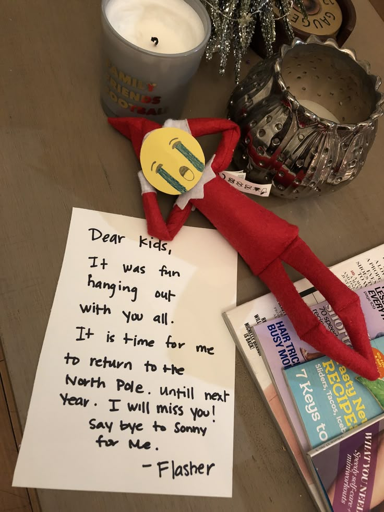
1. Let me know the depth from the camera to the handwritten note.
about 0.419 m
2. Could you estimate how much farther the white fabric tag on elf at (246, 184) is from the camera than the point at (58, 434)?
about 0.093 m
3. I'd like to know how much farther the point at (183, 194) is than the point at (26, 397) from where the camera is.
about 0.066 m
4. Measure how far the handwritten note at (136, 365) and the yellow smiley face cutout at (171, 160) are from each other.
about 0.162 m
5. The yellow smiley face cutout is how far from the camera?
about 0.441 m
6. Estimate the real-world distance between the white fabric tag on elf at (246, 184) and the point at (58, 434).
about 0.252 m
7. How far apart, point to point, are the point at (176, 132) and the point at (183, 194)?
about 0.050 m
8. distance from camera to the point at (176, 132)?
about 0.443 m
